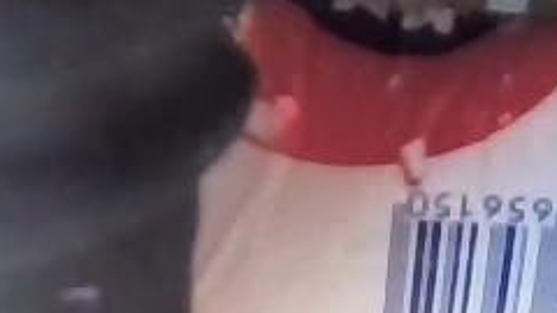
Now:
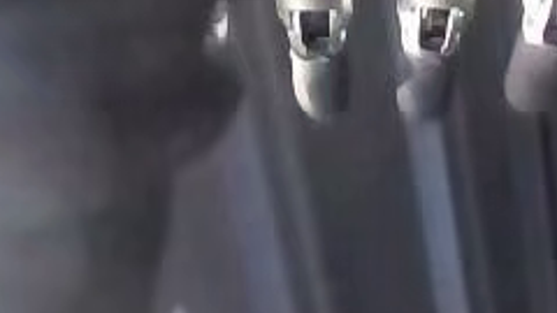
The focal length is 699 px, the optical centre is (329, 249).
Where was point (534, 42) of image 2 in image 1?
moved
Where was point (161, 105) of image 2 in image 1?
on the gripper
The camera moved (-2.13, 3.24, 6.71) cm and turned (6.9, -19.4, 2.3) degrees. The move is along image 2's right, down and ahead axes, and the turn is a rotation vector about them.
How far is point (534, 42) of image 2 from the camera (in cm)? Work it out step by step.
Match in image 1: it moved, so can't triangulate
Depth ≈ 14.2 cm
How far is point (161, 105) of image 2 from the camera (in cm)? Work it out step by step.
Match in image 1: it moves with the camera, so can't triangulate
Depth ≈ 5.7 cm
